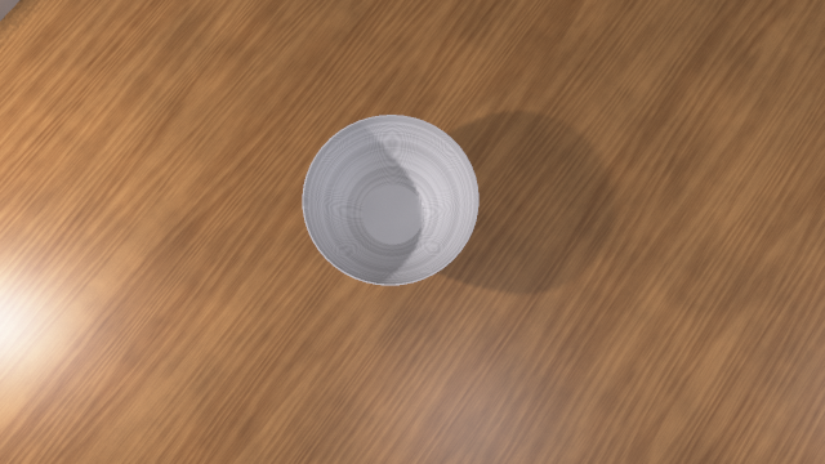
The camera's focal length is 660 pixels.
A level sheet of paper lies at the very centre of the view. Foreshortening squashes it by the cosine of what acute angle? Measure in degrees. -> 12
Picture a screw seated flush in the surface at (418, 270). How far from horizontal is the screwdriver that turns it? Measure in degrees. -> 33
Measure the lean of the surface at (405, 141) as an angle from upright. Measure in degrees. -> 37
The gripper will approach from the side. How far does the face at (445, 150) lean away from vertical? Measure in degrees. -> 30
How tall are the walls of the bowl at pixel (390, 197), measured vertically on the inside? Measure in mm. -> 51
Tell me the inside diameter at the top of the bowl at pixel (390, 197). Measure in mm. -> 129
